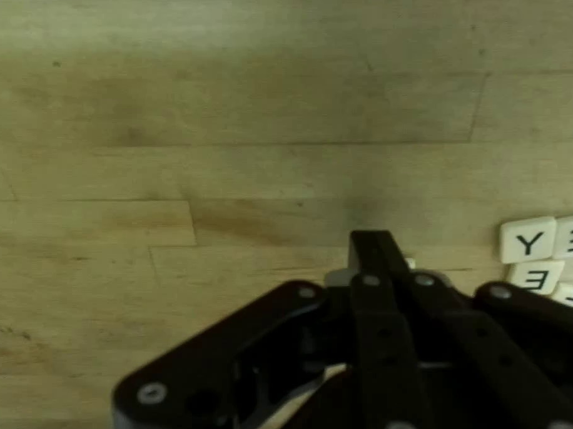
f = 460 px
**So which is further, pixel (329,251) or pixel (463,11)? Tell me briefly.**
My answer is pixel (329,251).

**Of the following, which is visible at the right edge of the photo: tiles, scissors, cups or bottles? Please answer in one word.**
Tiles

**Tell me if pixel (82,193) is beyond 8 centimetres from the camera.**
Yes

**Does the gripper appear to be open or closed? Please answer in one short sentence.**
The gripper appears to be closed or nearly closed.

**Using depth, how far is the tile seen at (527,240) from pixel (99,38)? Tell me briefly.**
It comes to 16.2 centimetres.

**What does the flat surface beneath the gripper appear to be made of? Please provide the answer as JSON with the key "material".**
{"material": "wood"}

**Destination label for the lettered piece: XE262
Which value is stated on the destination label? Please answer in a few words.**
The value is XE262.

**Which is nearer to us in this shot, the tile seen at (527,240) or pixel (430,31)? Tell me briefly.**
That would be pixel (430,31).

